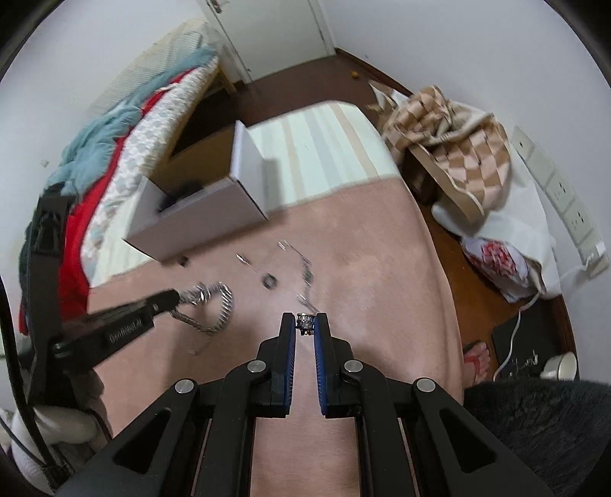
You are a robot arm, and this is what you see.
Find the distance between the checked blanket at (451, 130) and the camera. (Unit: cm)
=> 49.8 cm
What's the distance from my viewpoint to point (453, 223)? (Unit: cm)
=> 55.8 cm
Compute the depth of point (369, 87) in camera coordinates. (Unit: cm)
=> 112.3 cm
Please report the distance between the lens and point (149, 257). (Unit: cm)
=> 30.7 cm
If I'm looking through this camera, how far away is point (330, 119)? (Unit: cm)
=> 30.4 cm
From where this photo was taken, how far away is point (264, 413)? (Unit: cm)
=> 6.2 cm
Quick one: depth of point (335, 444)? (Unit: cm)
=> 14.2 cm
